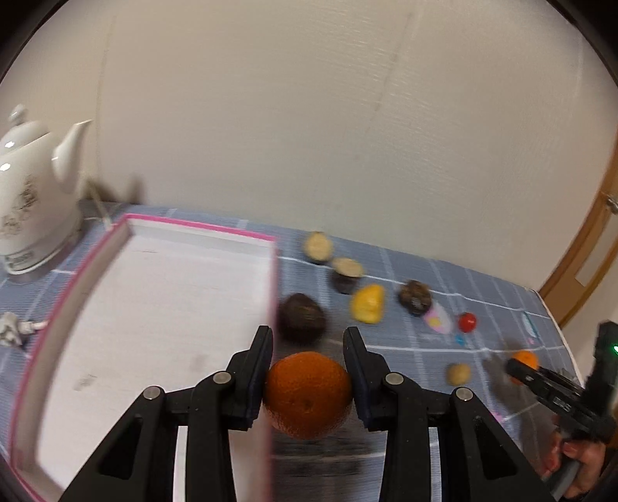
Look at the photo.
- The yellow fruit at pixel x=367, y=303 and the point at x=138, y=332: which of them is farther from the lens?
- the yellow fruit at pixel x=367, y=303
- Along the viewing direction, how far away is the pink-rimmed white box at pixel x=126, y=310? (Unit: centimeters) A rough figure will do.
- about 16 cm
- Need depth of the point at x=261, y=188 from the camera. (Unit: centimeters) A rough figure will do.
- about 31 cm
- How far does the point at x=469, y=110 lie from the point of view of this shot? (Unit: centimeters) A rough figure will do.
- about 24 cm
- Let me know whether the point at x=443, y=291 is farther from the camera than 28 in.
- no
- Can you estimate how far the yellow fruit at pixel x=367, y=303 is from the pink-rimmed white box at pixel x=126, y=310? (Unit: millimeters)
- about 232 mm
